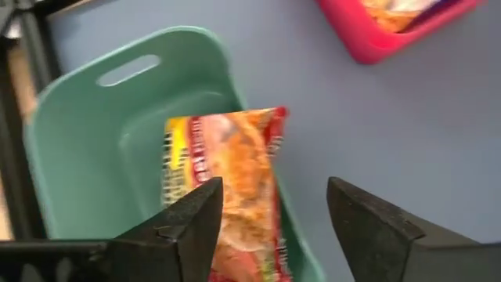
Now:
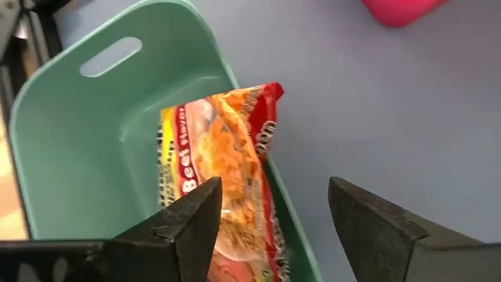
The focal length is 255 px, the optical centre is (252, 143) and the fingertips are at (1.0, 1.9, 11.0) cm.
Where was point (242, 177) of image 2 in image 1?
[256, 181]
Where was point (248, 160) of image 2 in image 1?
[261, 168]
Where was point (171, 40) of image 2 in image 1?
[187, 60]
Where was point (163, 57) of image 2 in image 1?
[175, 73]
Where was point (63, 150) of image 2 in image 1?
[72, 153]
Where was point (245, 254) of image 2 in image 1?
[252, 246]
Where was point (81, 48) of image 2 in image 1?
[104, 63]
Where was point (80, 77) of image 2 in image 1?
[95, 87]
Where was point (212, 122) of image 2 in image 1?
[231, 135]
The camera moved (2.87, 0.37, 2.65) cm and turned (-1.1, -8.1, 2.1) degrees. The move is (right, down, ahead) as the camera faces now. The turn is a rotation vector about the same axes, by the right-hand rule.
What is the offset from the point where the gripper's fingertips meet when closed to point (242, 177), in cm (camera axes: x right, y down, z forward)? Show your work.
Match in image 1: (256, 181)
Lens distortion: small
With the camera's turn undone = (256, 181) rotated by (1.1, 8.1, -2.1) degrees = (294, 176)
Shift in x = 294 − 242 = 52 px
Pixels from centre = 294 − 252 = 42 px
Depth = (focal length × move right − pixels from centre × move ahead) / shift = (255 × 2.87 − 42 × 2.65) / 52 = (731.85 − 111.3) / 52 = 620.55 / 52 = 11.9 cm
Right of the camera = (x − centre x) × depth / focal length = (242 − 252) × 11.9 / 255 = -0.5 cm
Down from the camera = (y − centre y) × depth / focal length = (177 − 143) × 11.9 / 255 = 1.6 cm
From the fingertips = (right, down, depth) − fingertips = (-0.5, 1.6, 11.9) − (1.0, 1.9, 11.0) = (-1.5, -0.3, 0.9) cm
Between the fingers? maybe
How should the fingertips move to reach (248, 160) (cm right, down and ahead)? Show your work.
Match in image 1: (261, 168)
Lens distortion: small
With the camera's turn undone = (261, 168) rotated by (1.1, 8.1, -2.1) degrees = (298, 162)
Shift in x = 298 − 248 = 50 px
Pixels from centre = 298 − 252 = 46 px
Depth = (focal length × move right − pixels from centre × move ahead) / shift = (255 × 2.87 − 46 × 2.65) / 50 = (731.85 − 121.9) / 50 = 609.95 / 50 = 12.2 cm
Right of the camera = (x − centre x) × depth / focal length = (248 − 252) × 12.2 / 255 = -0.2 cm
Down from the camera = (y − centre y) × depth / focal length = (160 − 143) × 12.2 / 255 = 0.8 cm
From the fingertips = (right, down, depth) − fingertips = (-0.2, 0.8, 12.2) − (1.0, 1.9, 11.0) = (-1.2, -1.1, 1.2) cm
Between the fingers? no
